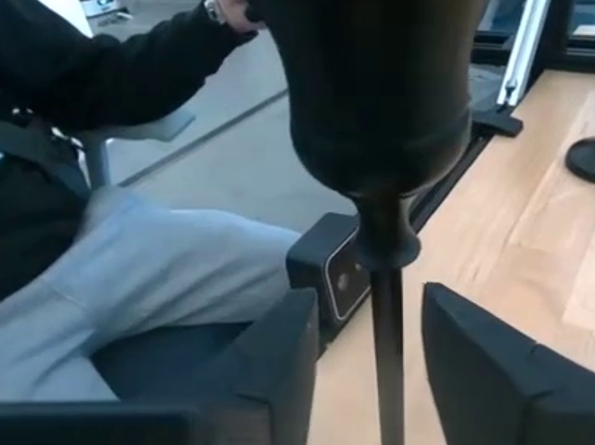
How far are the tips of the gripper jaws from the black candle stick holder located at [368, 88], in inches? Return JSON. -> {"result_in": 2.3}
